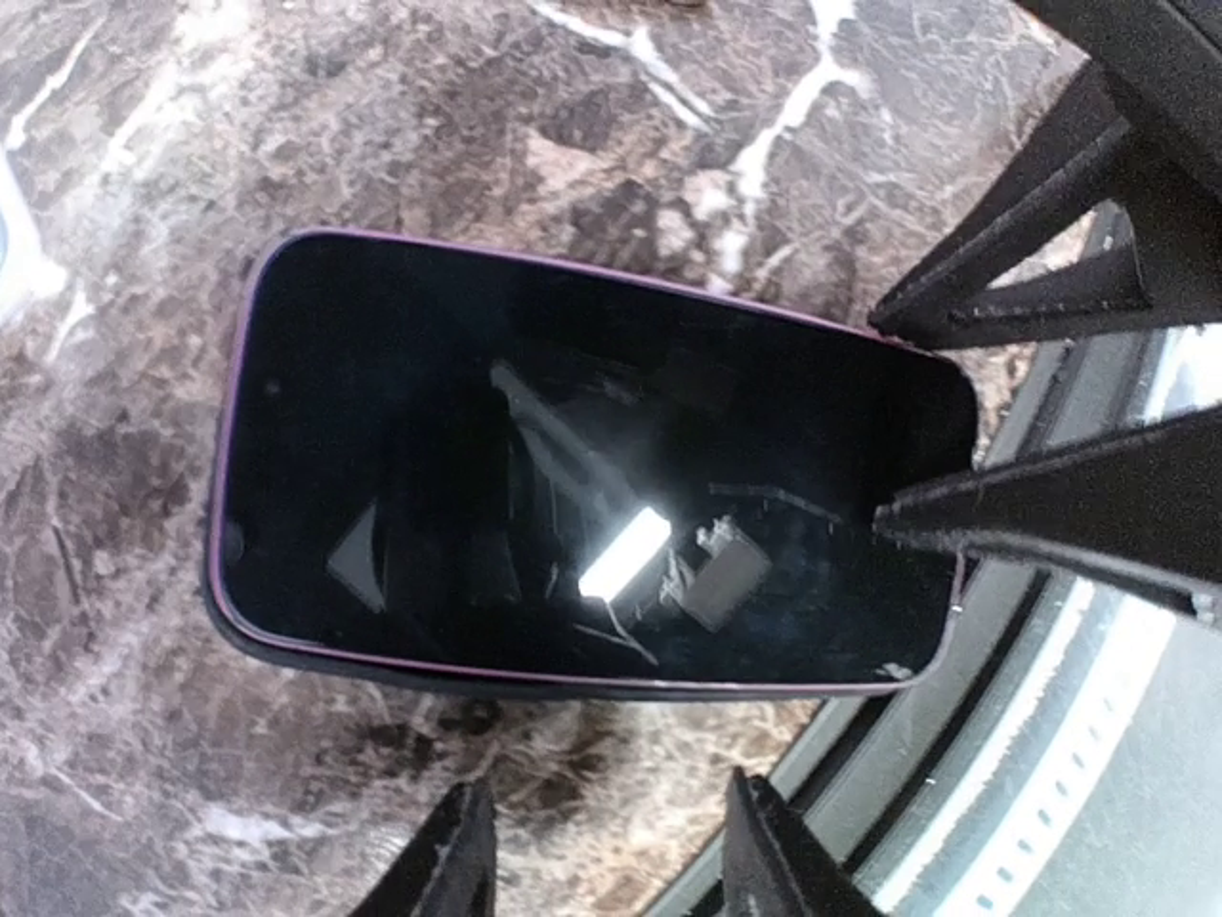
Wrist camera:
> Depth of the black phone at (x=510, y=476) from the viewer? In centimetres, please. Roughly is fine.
11
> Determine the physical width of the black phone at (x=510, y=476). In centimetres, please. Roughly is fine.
7
